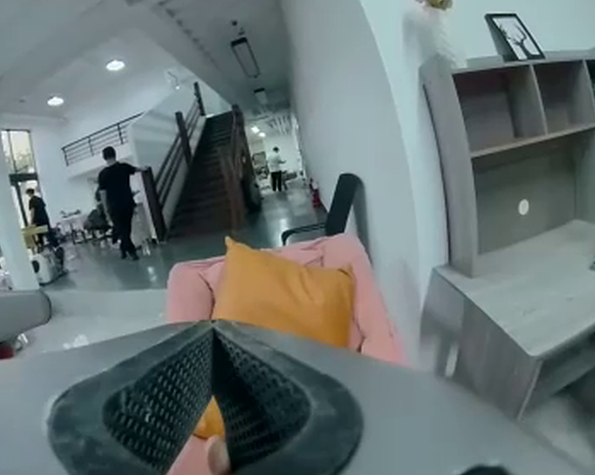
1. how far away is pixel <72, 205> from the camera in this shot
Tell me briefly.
The camera's distance to pixel <72, 205> comes out to 333 centimetres.
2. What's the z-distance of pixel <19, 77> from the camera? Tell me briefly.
From the lens, pixel <19, 77> is about 126 centimetres away.
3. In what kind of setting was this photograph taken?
The photograph was taken indoors, in a large open space with a staircase and various furnishings.
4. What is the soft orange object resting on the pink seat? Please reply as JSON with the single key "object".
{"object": "cushion"}
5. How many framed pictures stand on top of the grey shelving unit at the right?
One framed picture
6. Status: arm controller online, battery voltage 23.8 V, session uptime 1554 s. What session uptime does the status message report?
The reported session uptime is 1554 s.
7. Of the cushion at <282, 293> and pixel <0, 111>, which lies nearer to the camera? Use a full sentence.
In the comparison between the cushion at <282, 293> and pixel <0, 111>, the closer to the camera is the cushion at <282, 293>.
